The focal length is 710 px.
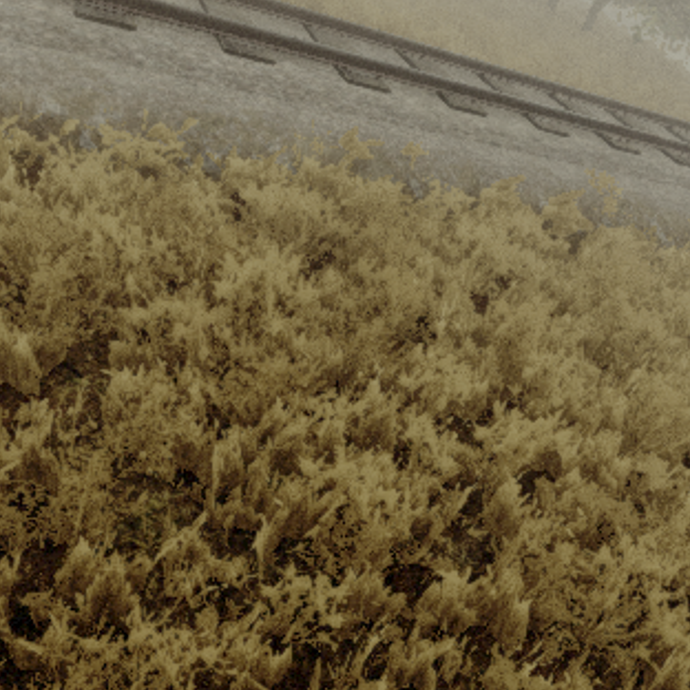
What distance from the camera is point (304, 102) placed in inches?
300

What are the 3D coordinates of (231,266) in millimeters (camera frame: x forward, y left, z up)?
(4589, 674, 499)

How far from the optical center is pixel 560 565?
357 cm

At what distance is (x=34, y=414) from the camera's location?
13.0 feet

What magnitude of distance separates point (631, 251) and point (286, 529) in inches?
210

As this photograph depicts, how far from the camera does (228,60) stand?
24.7 feet

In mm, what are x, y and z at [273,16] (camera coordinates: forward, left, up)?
(9575, 893, 4388)

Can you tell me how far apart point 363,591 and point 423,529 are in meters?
0.66

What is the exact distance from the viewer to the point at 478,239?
6.46 m

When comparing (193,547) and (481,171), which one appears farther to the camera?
(481,171)

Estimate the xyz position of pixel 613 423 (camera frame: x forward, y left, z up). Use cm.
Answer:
(494, -198, -57)

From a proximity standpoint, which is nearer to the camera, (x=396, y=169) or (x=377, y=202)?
(x=377, y=202)

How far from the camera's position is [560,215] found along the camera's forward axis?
7644 mm

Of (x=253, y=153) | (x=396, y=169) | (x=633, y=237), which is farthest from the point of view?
(x=633, y=237)

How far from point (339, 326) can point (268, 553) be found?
5.63 ft

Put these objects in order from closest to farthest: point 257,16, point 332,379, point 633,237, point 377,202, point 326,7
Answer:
point 332,379
point 377,202
point 633,237
point 257,16
point 326,7

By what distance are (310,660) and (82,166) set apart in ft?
12.2

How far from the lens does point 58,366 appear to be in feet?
14.5

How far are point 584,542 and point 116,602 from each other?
8.41ft

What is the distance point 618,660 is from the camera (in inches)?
144

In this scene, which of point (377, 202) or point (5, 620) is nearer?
point (5, 620)

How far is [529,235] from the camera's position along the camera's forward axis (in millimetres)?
7341

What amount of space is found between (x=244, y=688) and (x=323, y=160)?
16.6 ft
